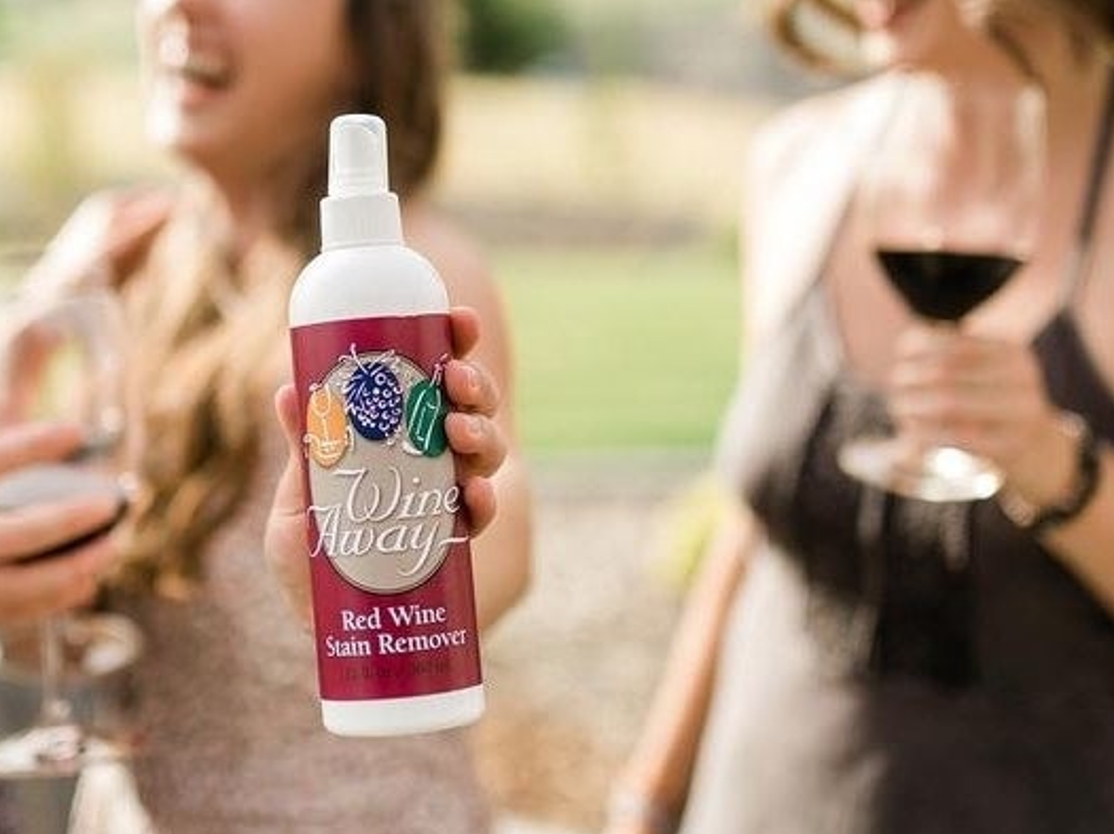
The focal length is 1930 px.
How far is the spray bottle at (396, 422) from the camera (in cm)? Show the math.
Opposite edges: (353, 113), (404, 735)
Physical size ≈ 37.2 cm
Size in pixels = √((404 − 353)² + (735 − 113)²) = 624 px
Depth = focal length × physical size / size in pixels = 1930 × 37.2 / 624 = 115.1 cm
